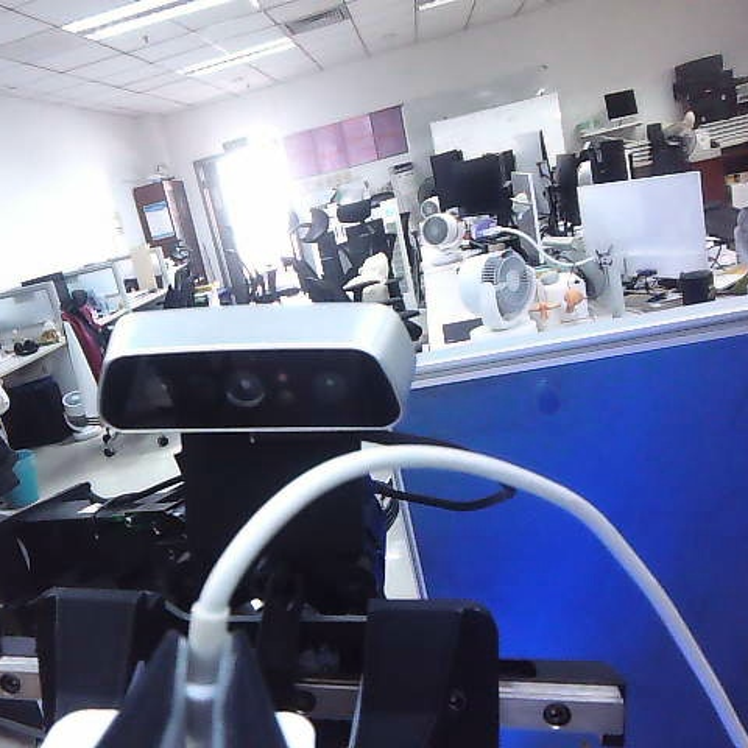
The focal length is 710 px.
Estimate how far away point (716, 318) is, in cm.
53.5
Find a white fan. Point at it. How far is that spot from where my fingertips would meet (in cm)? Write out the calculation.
Where the fingertips would meet: pixel (204, 647), depth ≈ 9.6 cm
White fan: pixel (496, 281), depth ≈ 226.0 cm
Ahead = object depth - fingertip depth = 226.0 - 9.6 = 216.4 cm
Right of the fingertips ≈ 72.6 cm
Down from the fingertips ≈ -32.5 cm
Straight-line distance = √(ahead² + right² + down²) = √(216.4² + 72.6² + (-32.5)²) = 230.6 cm
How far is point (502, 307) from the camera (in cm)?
226.9
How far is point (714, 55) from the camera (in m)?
5.953
